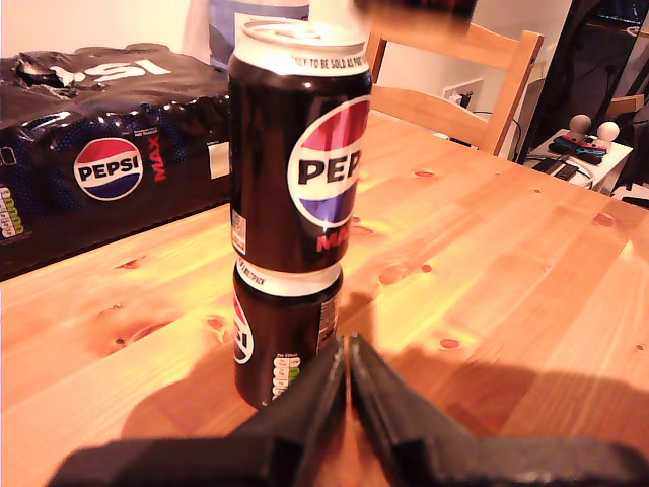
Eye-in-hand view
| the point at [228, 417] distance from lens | 11.7 inches |
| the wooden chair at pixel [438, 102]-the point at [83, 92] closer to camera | the point at [83, 92] |
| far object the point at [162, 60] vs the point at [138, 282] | the point at [162, 60] |
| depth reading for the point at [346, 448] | 11.4 inches |
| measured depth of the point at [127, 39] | 25.6 inches |
